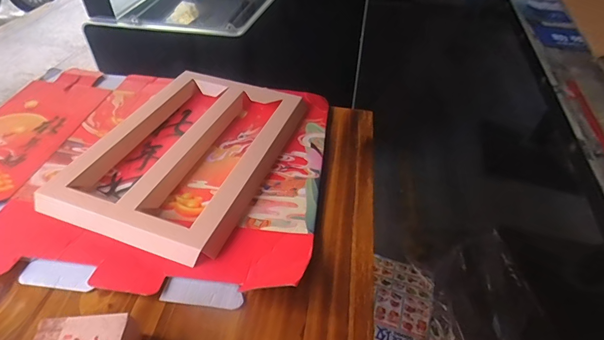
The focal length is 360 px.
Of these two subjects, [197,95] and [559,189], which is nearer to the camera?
[197,95]

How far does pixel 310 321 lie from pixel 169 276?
184 millimetres

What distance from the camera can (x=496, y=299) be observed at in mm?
1250

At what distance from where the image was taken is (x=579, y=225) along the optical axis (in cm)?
156.2

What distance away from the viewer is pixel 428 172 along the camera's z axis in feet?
6.144

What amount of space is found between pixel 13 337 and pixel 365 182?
1.642 ft

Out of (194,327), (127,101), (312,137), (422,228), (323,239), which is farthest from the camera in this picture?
(422,228)

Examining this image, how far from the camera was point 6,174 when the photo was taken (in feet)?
1.873

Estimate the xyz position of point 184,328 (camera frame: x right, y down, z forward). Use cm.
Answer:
(-13.6, 18.3, 41.9)

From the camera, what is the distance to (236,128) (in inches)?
27.11

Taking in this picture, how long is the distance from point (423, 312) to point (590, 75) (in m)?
0.850

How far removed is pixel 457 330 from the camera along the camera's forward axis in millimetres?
1153

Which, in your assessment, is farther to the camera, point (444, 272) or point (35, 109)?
point (444, 272)

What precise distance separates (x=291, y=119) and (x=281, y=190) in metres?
0.172

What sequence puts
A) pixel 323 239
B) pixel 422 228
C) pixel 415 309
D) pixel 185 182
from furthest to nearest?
pixel 422 228 > pixel 415 309 > pixel 185 182 > pixel 323 239

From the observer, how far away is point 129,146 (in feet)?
2.076

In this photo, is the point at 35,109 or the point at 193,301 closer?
the point at 193,301

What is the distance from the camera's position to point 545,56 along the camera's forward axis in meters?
0.957

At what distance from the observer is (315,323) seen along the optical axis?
1.403 feet

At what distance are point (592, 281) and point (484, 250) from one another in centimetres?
32.8

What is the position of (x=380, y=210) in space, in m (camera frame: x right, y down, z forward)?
(0.333, 0.170, 1.529)

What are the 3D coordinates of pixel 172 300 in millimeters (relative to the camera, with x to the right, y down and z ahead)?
(-158, 159, 439)

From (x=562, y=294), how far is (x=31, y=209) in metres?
1.486
